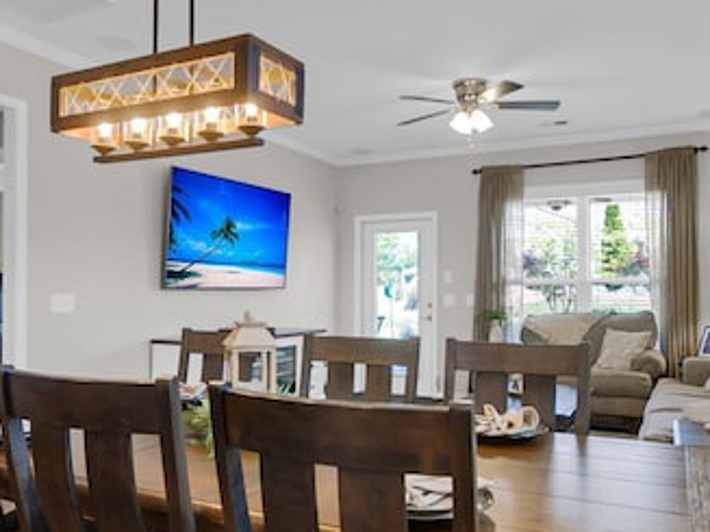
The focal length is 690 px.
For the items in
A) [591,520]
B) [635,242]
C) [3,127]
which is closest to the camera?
[591,520]

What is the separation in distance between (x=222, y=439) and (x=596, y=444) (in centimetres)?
124

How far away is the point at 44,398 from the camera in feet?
4.40

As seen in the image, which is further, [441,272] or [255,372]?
[441,272]

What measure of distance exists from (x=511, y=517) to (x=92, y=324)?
145 inches

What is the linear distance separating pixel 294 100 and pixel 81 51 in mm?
2738

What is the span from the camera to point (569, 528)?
1.28 m

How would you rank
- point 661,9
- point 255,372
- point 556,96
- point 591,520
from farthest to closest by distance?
1. point 556,96
2. point 661,9
3. point 255,372
4. point 591,520

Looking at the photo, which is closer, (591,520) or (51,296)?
(591,520)

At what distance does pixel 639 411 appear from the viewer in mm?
5315

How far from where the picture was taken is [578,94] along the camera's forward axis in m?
5.21

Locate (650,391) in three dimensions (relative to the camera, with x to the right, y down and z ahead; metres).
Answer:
(2.26, 0.97, 5.31)

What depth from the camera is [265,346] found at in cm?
201

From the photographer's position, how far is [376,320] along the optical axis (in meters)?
7.54

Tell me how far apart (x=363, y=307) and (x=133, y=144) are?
528 cm

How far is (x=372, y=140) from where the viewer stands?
22.0ft

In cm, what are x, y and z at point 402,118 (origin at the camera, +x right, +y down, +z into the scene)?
(40, -125, 587)

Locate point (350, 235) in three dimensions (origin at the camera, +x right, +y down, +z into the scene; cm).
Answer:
(-5, -33, 761)

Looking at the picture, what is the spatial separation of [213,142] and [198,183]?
3.03 m

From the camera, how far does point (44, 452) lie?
1377 millimetres

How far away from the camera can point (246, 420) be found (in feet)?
3.69

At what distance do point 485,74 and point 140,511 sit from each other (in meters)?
3.99

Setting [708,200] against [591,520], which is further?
[708,200]
